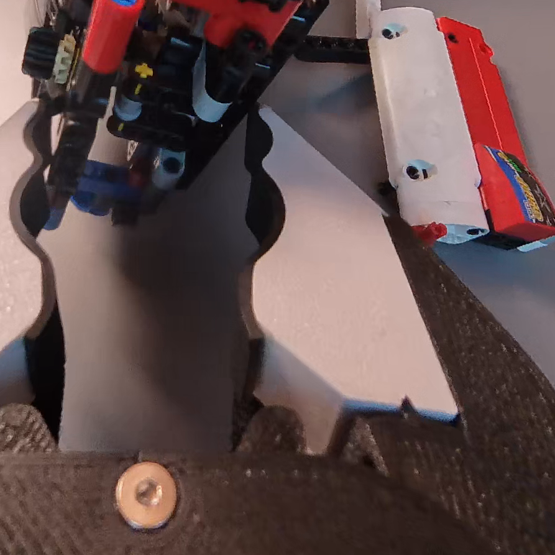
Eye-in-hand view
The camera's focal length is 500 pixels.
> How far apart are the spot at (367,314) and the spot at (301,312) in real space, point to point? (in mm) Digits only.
10
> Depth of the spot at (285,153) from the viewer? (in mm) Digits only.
110
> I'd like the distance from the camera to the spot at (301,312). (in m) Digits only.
0.080
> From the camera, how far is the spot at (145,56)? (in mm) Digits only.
98
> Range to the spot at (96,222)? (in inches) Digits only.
7.0
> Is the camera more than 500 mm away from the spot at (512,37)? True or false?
False
